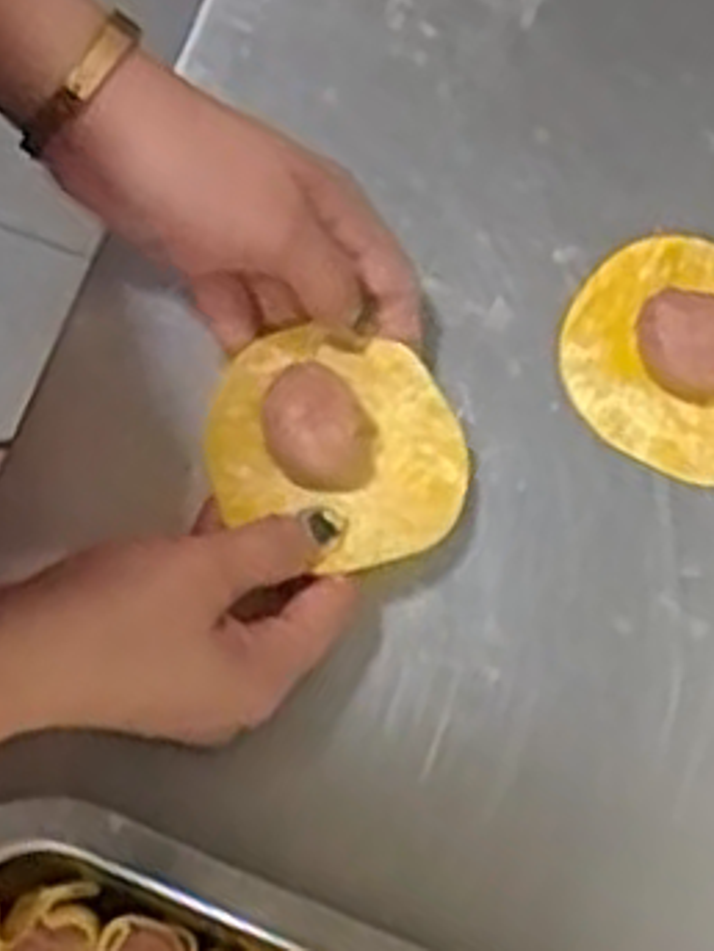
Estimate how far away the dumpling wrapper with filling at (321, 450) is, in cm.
52.1
